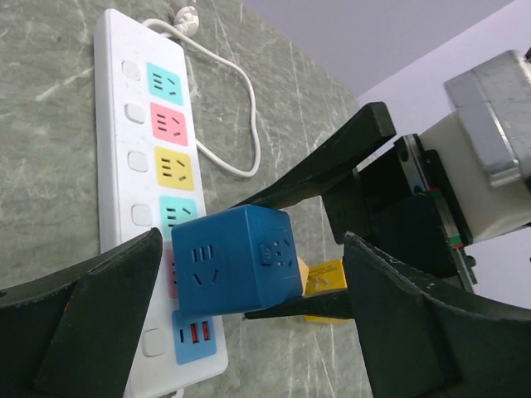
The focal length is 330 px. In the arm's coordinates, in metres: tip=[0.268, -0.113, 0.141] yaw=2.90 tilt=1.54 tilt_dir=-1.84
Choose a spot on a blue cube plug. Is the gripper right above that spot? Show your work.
Blue cube plug: pixel (235, 254)
Going straight down, the gripper lands at: (117, 303)
Offset right in the picture ≈ 0.017 m
Offset up in the picture ≈ 0.009 m
Picture right, in the arm's axes = (cos(yaw), sin(yaw)) = (cos(2.90), sin(2.90)) = (-0.971, 0.239)
Picture up, in the arm's axes = (-sin(yaw), cos(yaw)) = (-0.239, -0.971)
Move = offset right * picture right + offset up * picture up = 0.017 * (-0.971, 0.239) + 0.009 * (-0.239, -0.971) = (-0.019, -0.005) m
Goal = tip + move = (0.268, -0.113) + (-0.019, -0.005) = (0.249, -0.118) m
Distance to move = sqrt((-0.019)^2 + (-0.005)^2) = 0.01965 m
Lined up (within 0.02 m)? 0.01965 < 0.02, so yes
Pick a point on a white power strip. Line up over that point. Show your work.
White power strip: pixel (150, 186)
Going straight down, the gripper lands at: (117, 303)
Offset right in the picture ≈ -0.014 m (as if seen from straight overhead; perspective puts the point's pixel right of the landing spot)
Offset up in the picture ≈ 0.075 m
Picture right, in the arm's axes = (cos(yaw), sin(yaw)) = (cos(2.90), sin(2.90)) = (-0.971, 0.239)
Picture up, in the arm's axes = (-sin(yaw), cos(yaw)) = (-0.239, -0.971)
Move = offset right * picture right + offset up * picture up = -0.014 * (-0.971, 0.239) + 0.075 * (-0.239, -0.971) = (-0.004, -0.076) m
Goal = tip + move = (0.268, -0.113) + (-0.004, -0.076) = (0.264, -0.189) m
Distance to move = sqrt((-0.004)^2 + (-0.076)^2) = 0.076 m
Lined up before moving (within 0.02 m)? 0.076 >= 0.02, so no
